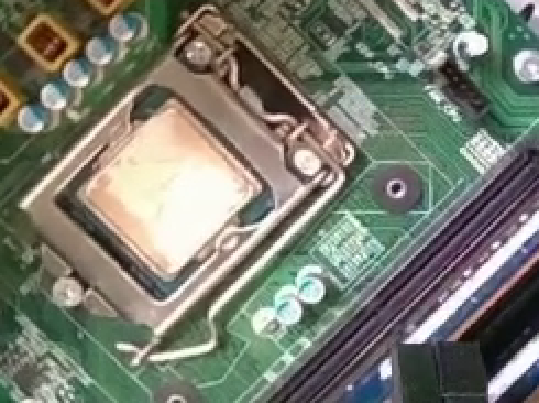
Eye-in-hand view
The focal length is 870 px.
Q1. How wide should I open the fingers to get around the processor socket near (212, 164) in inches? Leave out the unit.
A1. 2.7

